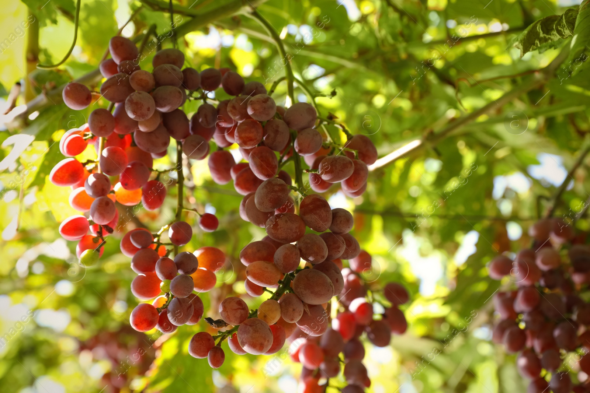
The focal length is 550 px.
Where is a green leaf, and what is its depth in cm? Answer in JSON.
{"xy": [547, 32], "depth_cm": 33.4}
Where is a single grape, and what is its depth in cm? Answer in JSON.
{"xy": [313, 287], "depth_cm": 28.5}
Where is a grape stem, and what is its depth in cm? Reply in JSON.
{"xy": [290, 88], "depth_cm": 34.1}
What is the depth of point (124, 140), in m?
0.342
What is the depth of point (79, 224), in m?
0.318
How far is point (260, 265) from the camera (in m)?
0.291
